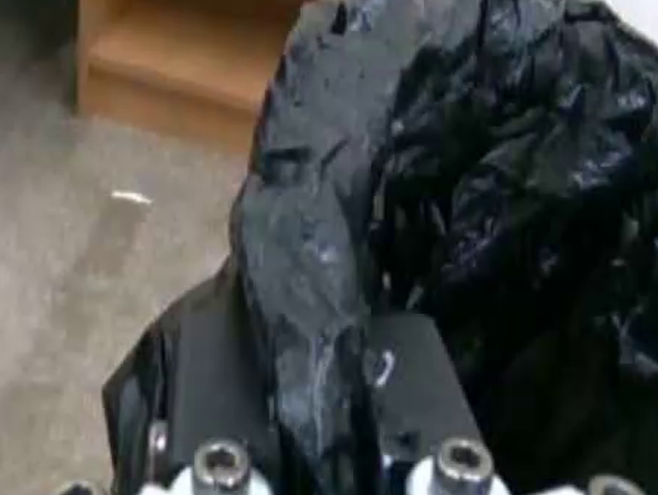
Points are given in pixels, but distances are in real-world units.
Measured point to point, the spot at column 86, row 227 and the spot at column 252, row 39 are 35.4 cm apart.
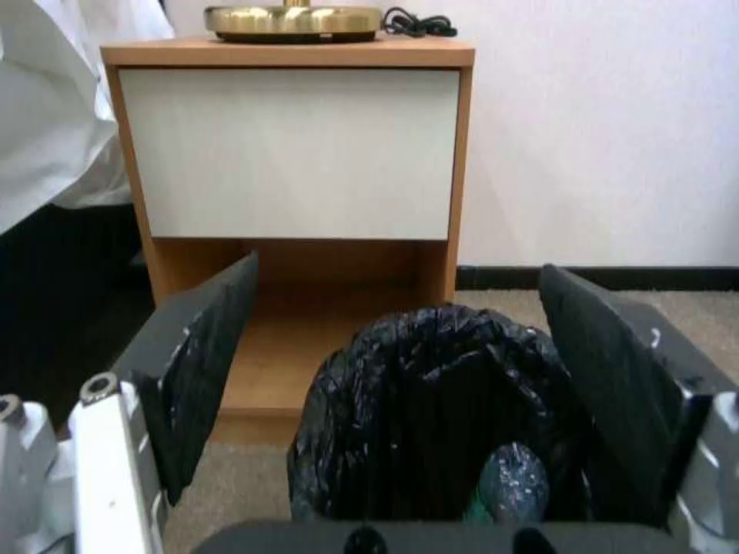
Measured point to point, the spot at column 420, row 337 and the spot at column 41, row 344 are 44.3 cm apart.
